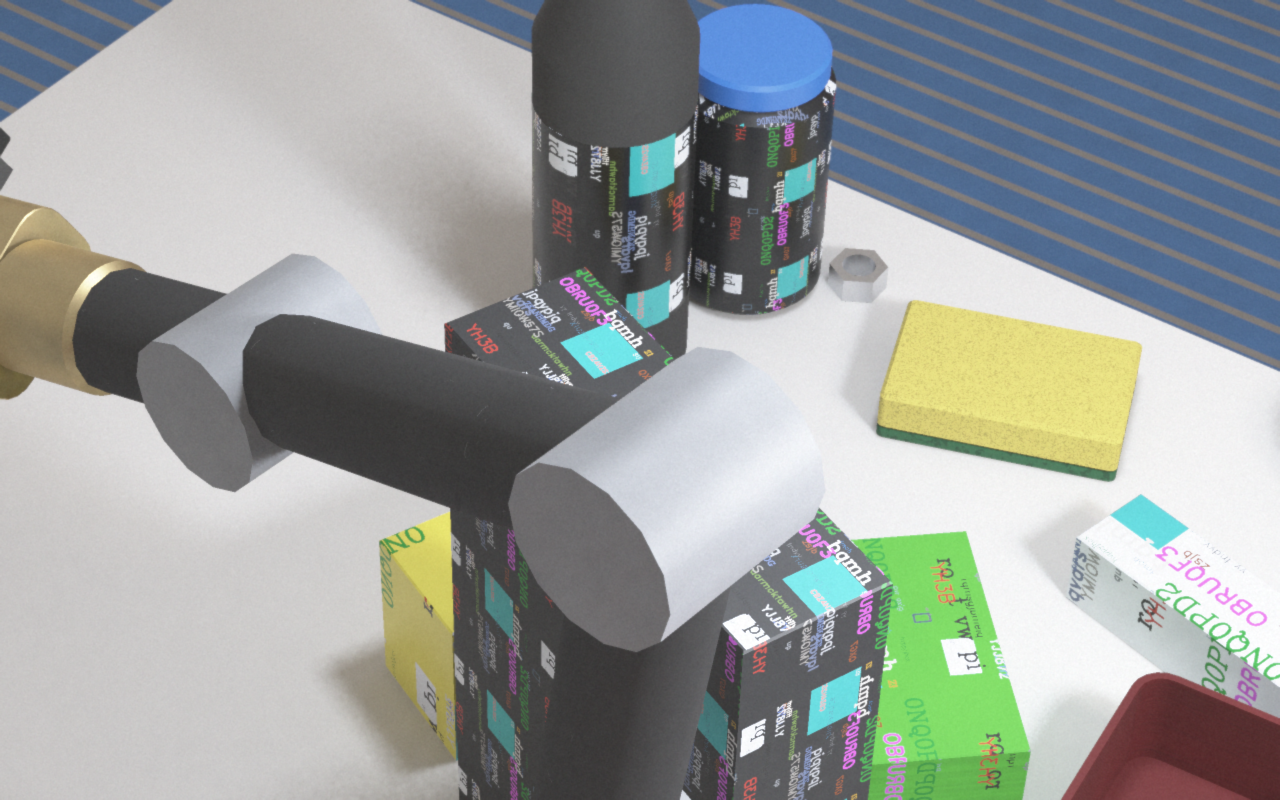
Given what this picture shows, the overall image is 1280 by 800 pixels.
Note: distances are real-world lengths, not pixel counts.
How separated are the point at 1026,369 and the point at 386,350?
534 millimetres

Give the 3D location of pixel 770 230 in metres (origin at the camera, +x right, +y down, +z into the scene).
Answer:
(0.063, -0.082, 1.407)

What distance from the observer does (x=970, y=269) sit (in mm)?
1480

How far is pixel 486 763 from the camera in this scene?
3.834ft

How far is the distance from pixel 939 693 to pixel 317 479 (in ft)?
1.113

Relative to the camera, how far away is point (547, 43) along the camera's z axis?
50.75 inches

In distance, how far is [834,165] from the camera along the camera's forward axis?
2.608 metres

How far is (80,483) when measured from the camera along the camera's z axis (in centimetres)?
135.2

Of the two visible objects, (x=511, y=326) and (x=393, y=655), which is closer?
(x=511, y=326)

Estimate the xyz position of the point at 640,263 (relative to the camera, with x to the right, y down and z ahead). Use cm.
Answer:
(0.0, -6.3, 135.2)

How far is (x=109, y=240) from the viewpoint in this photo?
4.862 ft

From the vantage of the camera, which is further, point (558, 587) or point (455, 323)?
point (455, 323)

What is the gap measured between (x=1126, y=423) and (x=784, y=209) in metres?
0.192

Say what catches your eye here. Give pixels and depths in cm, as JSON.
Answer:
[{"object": "nut", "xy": [862, 283], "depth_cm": 145.0}, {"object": "box", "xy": [942, 680], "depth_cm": 117.5}]

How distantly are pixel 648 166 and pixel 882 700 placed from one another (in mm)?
286

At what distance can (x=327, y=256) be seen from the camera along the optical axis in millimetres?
1476

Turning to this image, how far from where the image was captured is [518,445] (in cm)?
82.7

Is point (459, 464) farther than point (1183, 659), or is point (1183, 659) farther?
point (1183, 659)
